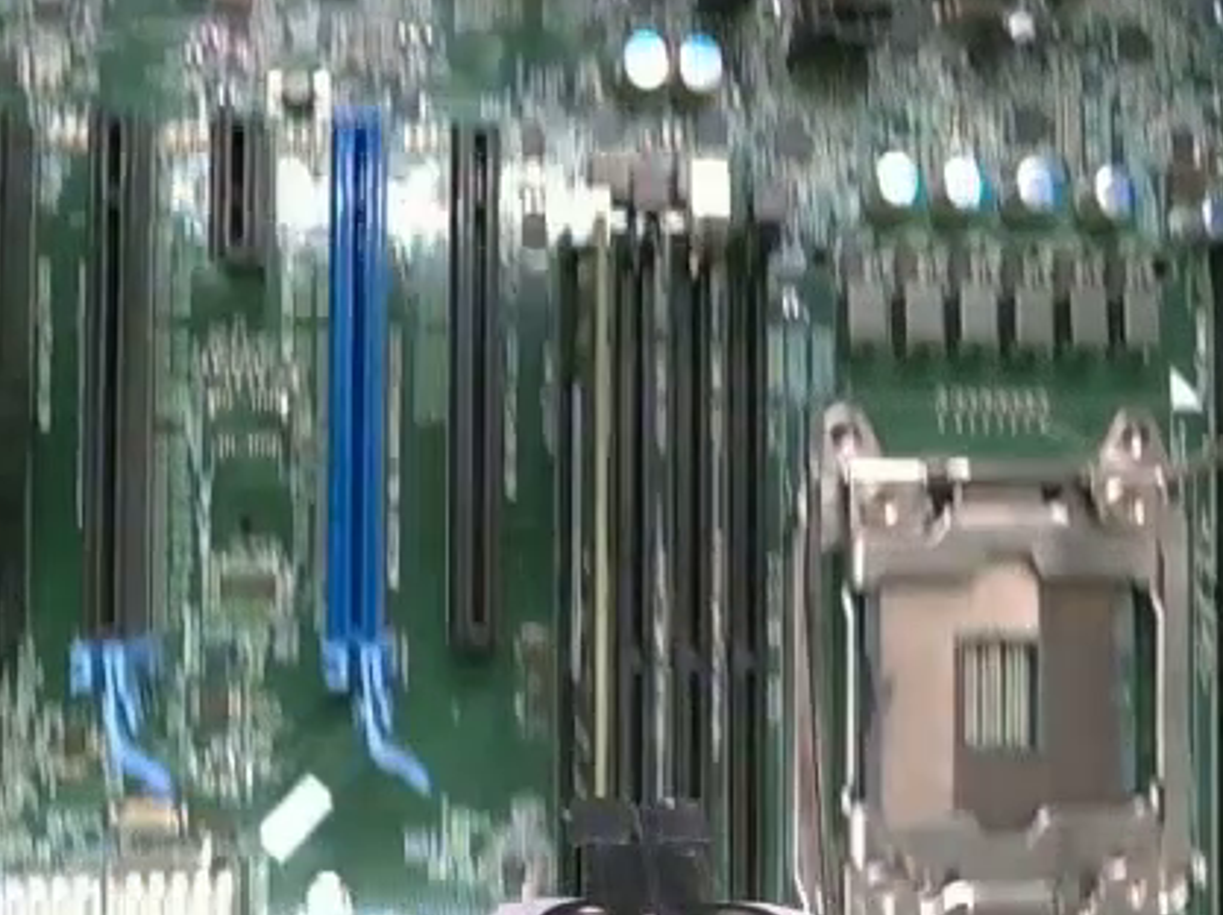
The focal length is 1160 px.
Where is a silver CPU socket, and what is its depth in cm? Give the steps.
Pixel: (1010, 699)
Edges: (833, 683), (1185, 679)
Span in pixels = sqrt((1185 - 833)^2 + (683 - 679)^2) = 352 px
Real span: about 6.8 cm
Distance = focal length * real span / span in pixels = 1160 * 6.8 / 352 = 22.4 cm
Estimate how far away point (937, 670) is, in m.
0.209
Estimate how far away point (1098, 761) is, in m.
0.211
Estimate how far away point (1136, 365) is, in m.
0.216
